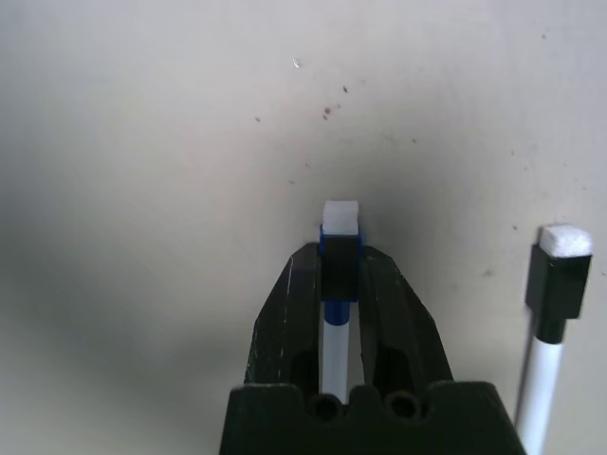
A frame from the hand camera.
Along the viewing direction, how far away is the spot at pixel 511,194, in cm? about 11.2 centimeters
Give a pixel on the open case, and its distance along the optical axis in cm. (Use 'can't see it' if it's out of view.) can't see it
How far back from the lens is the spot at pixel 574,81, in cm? about 10.0 centimeters
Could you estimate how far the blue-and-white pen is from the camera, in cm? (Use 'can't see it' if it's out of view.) about 11.6 centimeters
